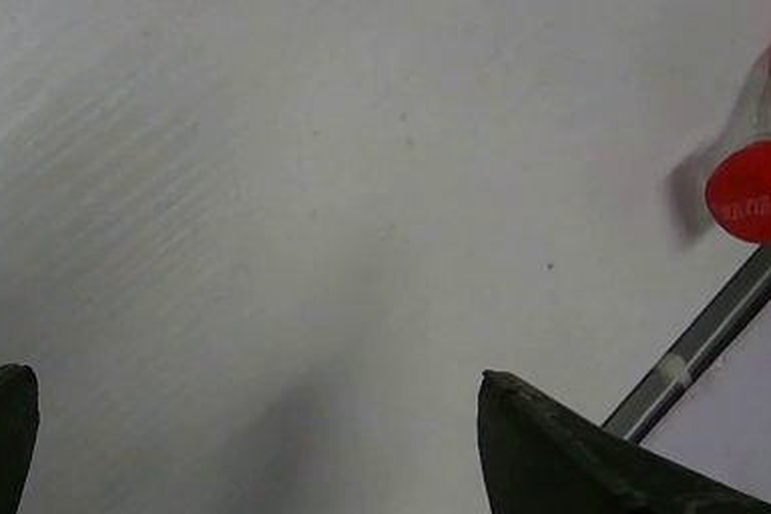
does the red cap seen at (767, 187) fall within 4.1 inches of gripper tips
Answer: nope
